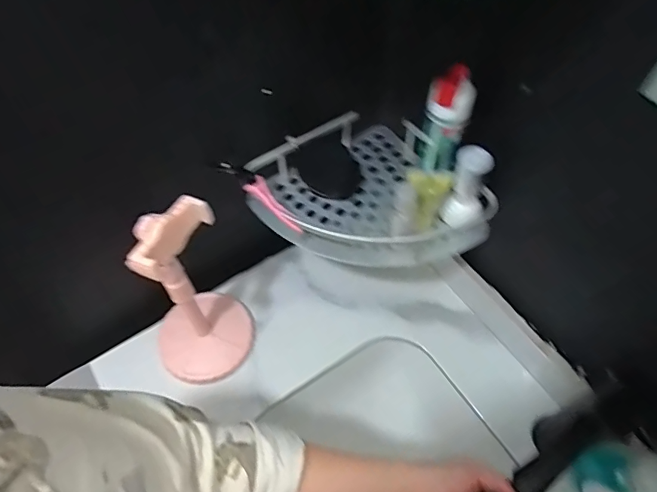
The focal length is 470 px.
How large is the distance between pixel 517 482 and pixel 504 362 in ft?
0.55

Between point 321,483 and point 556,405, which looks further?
point 556,405

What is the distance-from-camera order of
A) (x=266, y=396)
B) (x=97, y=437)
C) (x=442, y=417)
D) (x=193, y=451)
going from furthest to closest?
(x=442, y=417) → (x=266, y=396) → (x=193, y=451) → (x=97, y=437)

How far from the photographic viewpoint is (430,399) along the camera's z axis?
0.73 metres

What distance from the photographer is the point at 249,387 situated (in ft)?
1.93

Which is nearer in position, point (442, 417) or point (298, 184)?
point (298, 184)

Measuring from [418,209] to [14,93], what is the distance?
367mm

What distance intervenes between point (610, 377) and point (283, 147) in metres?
0.45

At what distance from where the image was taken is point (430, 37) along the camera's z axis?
507 mm

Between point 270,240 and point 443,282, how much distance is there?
259mm

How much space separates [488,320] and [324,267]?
236 millimetres

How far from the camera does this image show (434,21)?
19.43 inches

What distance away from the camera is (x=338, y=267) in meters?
0.68

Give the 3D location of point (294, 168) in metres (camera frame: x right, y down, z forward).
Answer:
(-0.043, -0.098, 0.590)

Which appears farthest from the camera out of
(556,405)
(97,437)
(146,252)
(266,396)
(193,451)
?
(266,396)

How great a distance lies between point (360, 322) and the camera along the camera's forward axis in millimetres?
644

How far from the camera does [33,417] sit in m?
0.25

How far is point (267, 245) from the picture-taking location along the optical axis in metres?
0.71

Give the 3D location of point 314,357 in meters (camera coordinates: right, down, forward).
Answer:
(-0.018, 0.146, 0.612)

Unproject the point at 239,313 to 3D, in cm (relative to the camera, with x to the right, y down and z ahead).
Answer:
(-12.0, 9.1, 62.9)

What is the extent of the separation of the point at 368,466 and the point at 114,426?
230 mm

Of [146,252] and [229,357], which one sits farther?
[229,357]

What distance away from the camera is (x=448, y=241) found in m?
0.52
